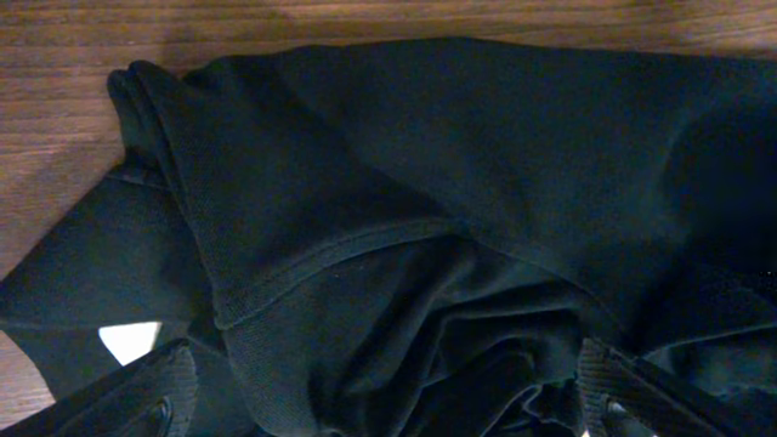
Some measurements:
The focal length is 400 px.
From the wrist cam's viewpoint, getting the tool on the black fabric at (449, 205) means going up.
The lateral offset of the black fabric at (449, 205) from the gripper fingertips is 23 mm right.
The black fabric at (449, 205) lies ahead of the gripper tips, along the gripper axis, by 64 mm.
